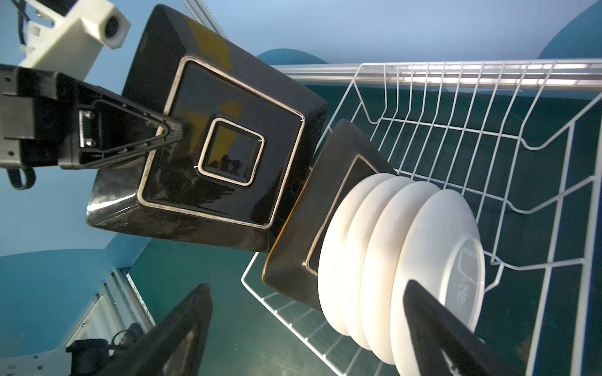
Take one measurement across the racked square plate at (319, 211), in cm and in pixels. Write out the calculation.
Real size: about 19.7 cm
Edge pixels: (287, 296), (369, 141)
Size in pixels = sqrt((369 - 287)^2 + (296 - 141)^2) = 175 px
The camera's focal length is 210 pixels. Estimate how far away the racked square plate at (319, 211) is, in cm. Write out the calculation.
Depth = focal length * real size / size in pixels = 210 * 19.7 / 175 = 23.6 cm
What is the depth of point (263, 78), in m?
0.24
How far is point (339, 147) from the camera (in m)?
0.25
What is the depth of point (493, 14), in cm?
33.0
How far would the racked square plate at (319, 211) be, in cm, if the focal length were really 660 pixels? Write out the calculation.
Depth = focal length * real size / size in pixels = 660 * 19.7 / 175 = 74.3 cm
